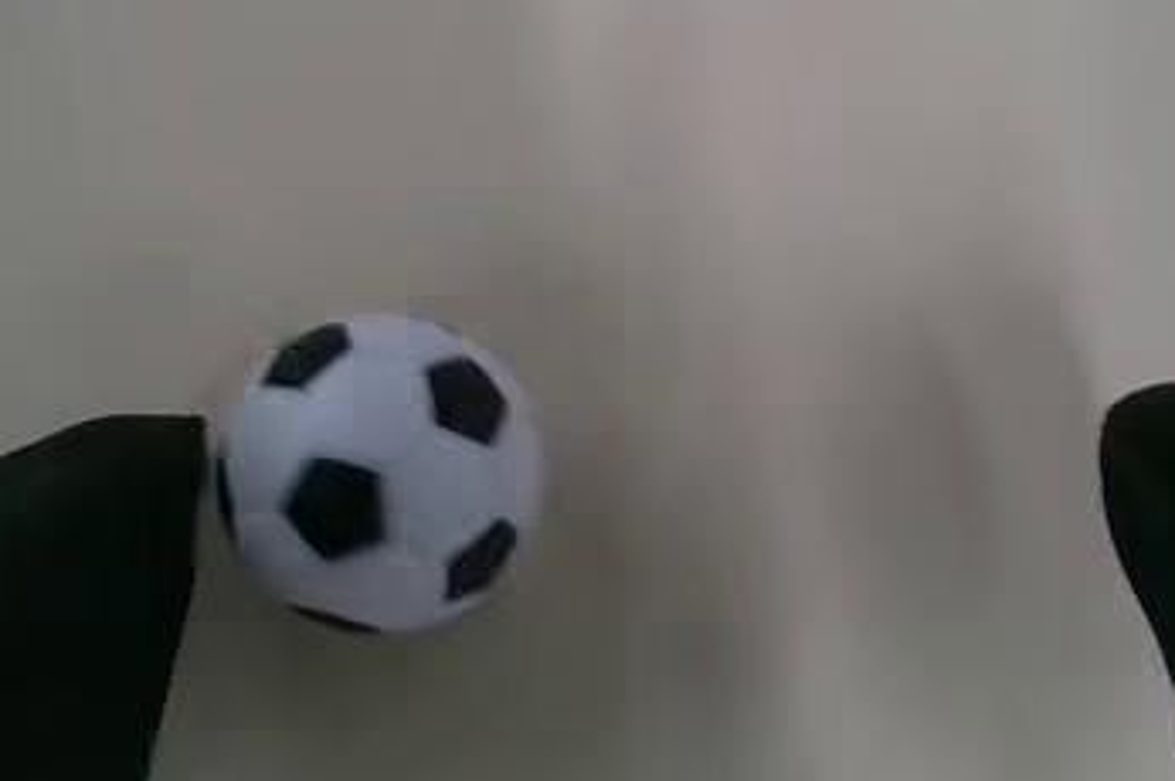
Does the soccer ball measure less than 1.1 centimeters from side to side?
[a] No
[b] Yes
[a] No
